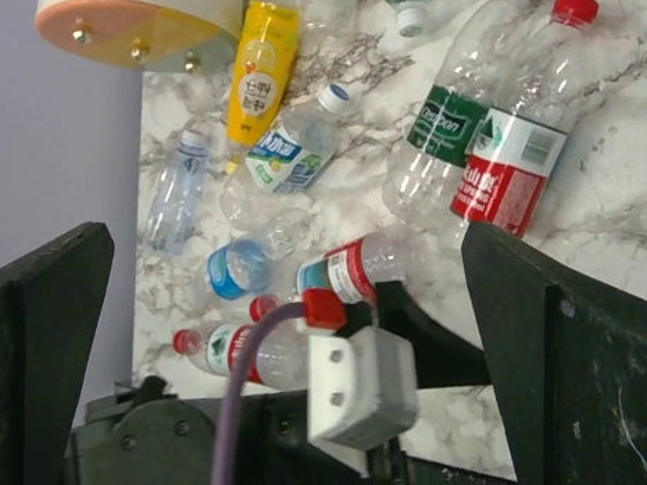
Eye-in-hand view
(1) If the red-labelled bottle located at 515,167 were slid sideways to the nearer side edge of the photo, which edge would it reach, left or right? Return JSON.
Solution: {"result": "right"}
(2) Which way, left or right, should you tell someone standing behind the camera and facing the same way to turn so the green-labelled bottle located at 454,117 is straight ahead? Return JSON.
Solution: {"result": "right"}
